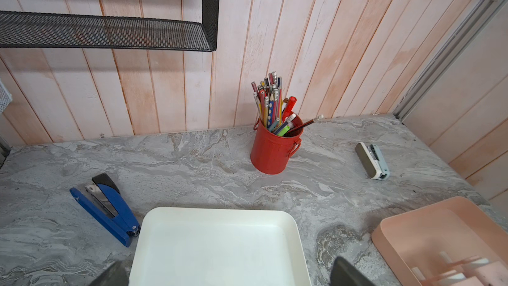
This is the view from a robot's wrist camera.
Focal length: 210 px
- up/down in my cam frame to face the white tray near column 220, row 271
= down
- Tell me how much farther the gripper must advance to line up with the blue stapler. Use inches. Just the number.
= 8.3
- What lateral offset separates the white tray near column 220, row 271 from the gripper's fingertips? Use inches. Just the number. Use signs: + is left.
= 0.5
